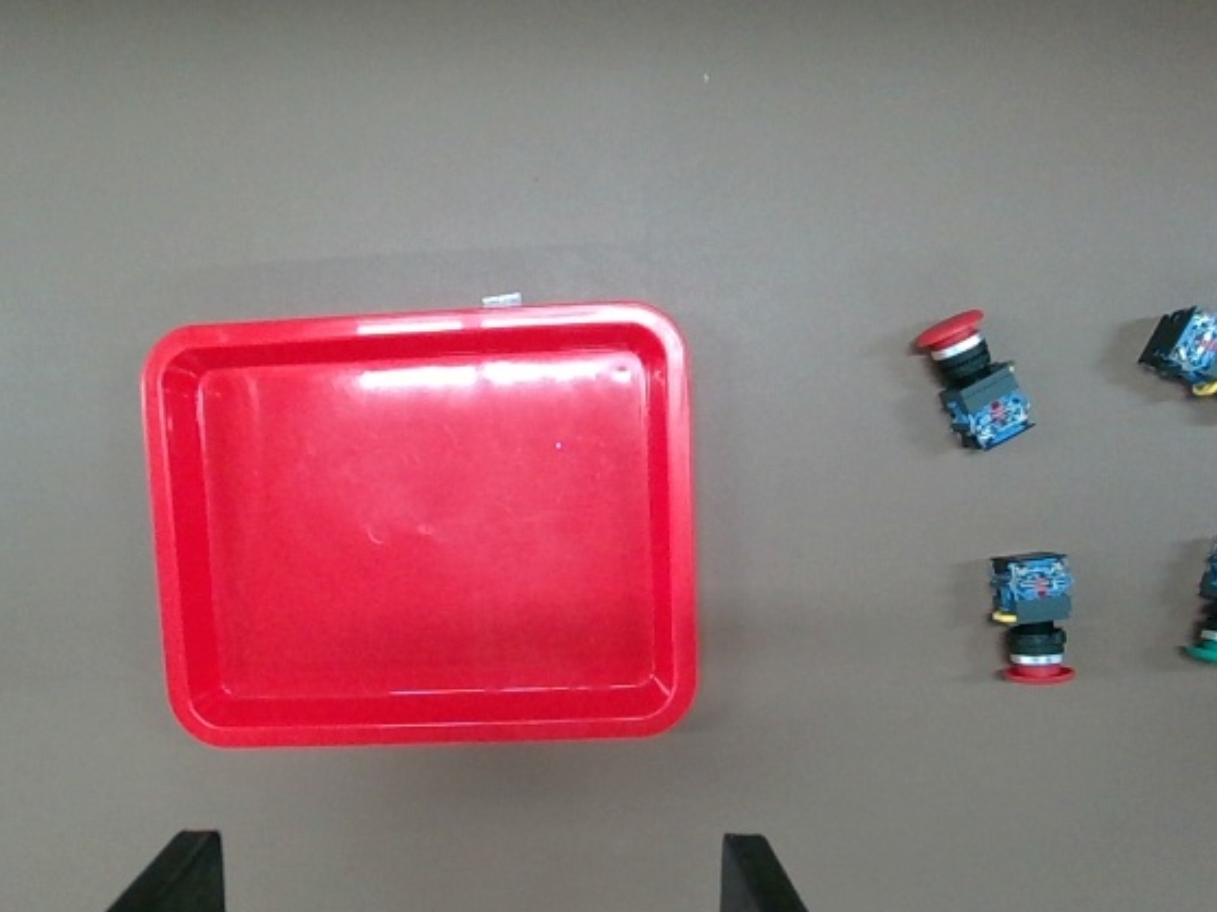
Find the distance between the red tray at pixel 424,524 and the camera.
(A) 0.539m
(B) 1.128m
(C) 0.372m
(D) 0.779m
A
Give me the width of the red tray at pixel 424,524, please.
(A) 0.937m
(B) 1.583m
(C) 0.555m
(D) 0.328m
D
